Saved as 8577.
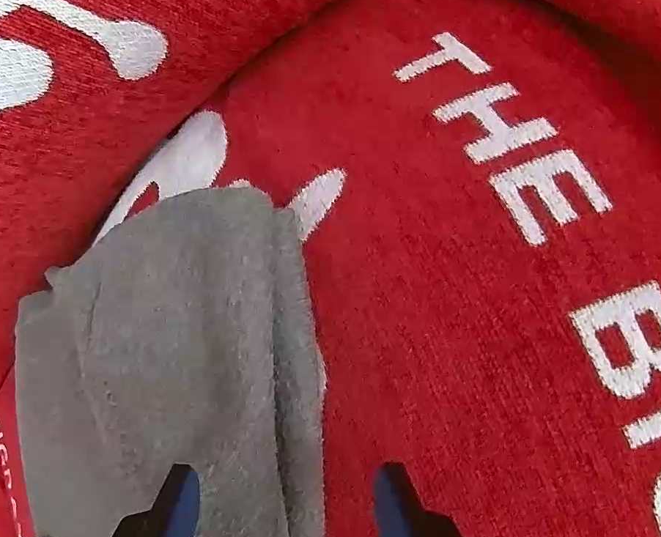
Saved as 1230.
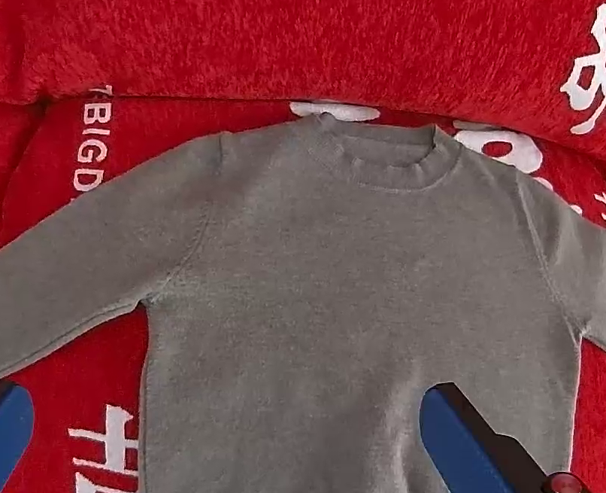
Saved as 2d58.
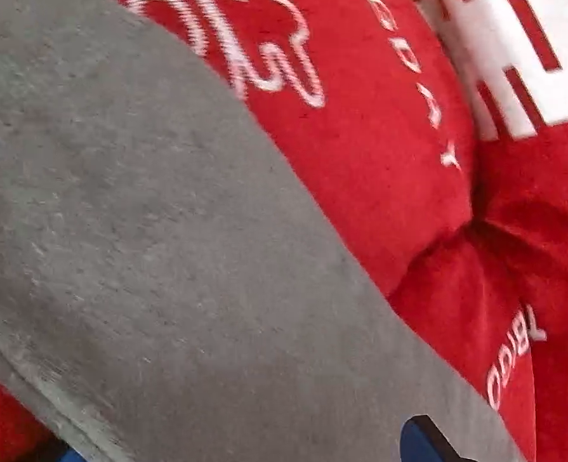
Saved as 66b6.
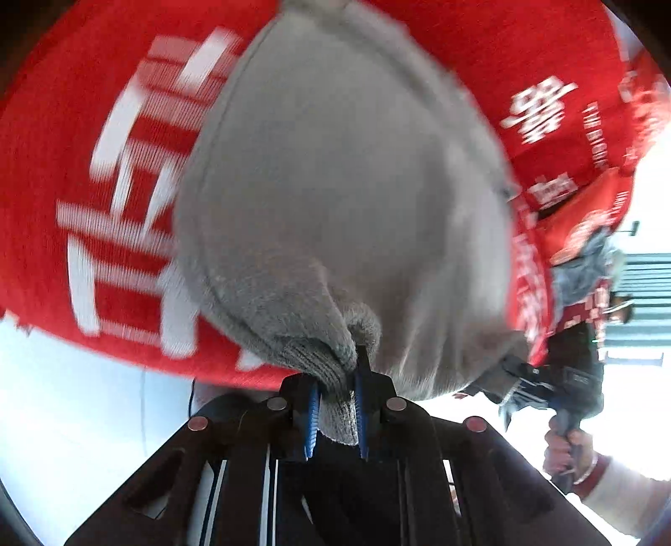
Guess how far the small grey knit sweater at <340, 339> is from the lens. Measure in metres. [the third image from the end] 0.389m
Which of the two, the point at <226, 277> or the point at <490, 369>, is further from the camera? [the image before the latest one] the point at <490, 369>
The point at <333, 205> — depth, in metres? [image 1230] 0.440m
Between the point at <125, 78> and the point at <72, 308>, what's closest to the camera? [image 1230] the point at <72, 308>
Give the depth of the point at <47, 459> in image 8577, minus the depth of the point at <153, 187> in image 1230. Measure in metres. -0.210m
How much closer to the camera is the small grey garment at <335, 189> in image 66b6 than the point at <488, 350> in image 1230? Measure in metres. 0.255m
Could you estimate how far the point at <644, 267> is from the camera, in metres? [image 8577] 0.121m
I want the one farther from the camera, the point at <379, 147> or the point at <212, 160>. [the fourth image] the point at <379, 147>
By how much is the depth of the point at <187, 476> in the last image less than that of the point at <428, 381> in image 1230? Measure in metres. 0.339m
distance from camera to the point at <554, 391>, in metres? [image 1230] 0.396m
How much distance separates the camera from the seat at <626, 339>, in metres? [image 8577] 0.118m
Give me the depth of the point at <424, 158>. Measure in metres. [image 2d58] 0.247m
